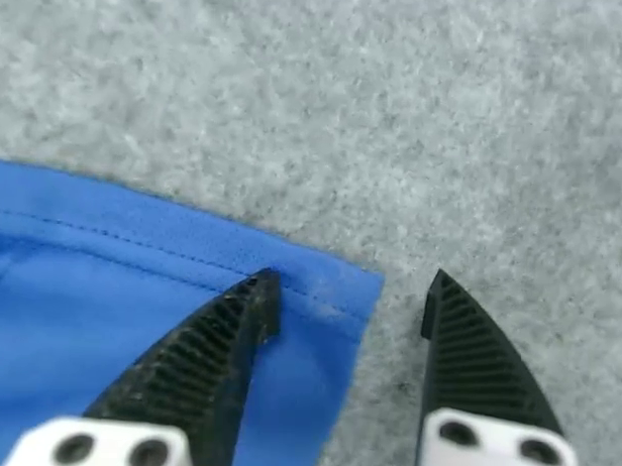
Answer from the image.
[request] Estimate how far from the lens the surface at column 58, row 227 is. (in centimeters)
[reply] 11.1 cm.
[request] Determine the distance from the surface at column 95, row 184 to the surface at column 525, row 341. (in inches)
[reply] 5.1 in.
